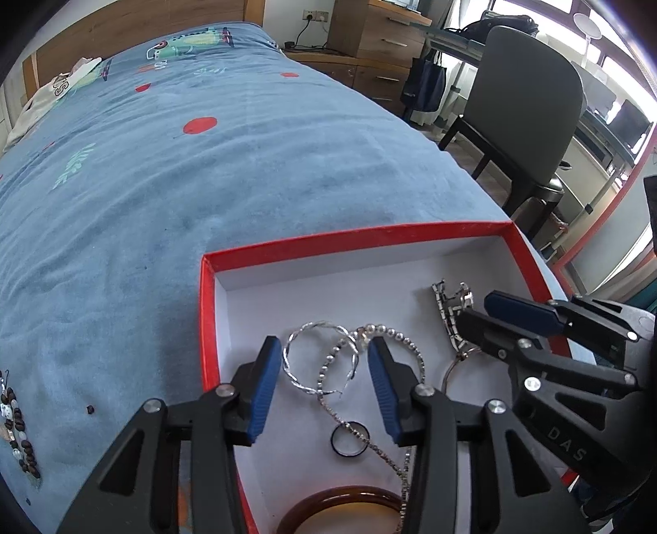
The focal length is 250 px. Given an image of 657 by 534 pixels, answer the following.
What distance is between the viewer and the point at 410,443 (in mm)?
64

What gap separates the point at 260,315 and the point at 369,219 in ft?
0.338

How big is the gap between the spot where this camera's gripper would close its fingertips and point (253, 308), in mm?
43

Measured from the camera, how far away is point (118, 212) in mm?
154

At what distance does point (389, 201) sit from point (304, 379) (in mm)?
149

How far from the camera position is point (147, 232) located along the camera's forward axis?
0.149 meters

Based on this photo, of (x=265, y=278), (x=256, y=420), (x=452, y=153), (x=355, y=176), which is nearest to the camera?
(x=256, y=420)

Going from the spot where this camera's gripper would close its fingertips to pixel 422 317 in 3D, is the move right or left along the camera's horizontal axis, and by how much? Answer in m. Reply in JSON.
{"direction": "right", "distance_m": 0.060}

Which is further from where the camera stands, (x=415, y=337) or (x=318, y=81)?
(x=318, y=81)

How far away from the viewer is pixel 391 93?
4.240 ft

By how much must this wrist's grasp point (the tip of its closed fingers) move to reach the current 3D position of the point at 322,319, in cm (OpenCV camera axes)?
(-0.1, -1.1, 0.5)

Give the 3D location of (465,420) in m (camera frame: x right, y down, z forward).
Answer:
(0.045, 0.047, 0.063)

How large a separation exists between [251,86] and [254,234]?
1.202ft

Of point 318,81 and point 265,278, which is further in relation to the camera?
point 318,81

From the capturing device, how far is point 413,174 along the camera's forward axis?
22.4 centimetres

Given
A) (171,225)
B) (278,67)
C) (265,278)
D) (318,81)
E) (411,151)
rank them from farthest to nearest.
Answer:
1. (278,67)
2. (318,81)
3. (411,151)
4. (171,225)
5. (265,278)

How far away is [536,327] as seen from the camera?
0.353 feet

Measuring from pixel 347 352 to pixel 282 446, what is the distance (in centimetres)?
6.0

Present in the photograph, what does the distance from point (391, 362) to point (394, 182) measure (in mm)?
168

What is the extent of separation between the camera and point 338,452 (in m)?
0.102

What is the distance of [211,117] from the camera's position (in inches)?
9.90

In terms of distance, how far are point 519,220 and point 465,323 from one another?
1271mm

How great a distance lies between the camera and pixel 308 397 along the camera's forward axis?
11.6cm

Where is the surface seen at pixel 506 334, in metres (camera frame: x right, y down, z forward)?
(0.091, 0.029, 0.100)

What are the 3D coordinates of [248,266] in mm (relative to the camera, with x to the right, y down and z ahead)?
(-38, -5, 120)

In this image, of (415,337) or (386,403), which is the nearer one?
(386,403)

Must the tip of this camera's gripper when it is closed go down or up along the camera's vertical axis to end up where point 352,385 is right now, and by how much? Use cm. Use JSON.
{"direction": "down", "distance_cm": 2.2}
